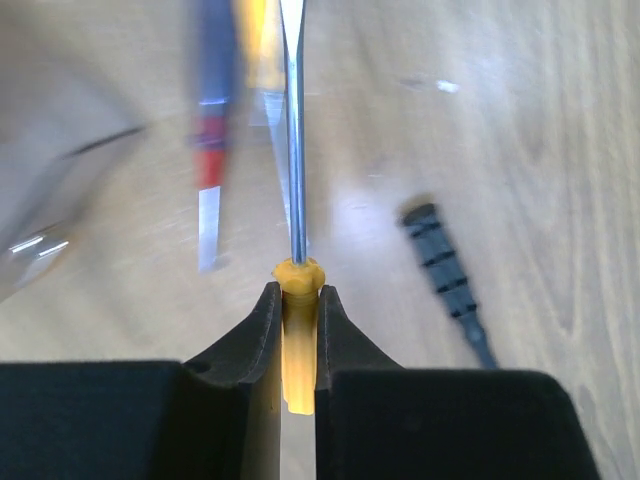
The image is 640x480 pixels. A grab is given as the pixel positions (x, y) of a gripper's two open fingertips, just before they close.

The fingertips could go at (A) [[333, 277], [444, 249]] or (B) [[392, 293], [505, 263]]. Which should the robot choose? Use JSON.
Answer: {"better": "B", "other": "finger_hits_object"}

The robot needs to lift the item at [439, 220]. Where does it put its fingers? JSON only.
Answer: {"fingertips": [[418, 298], [485, 273]]}

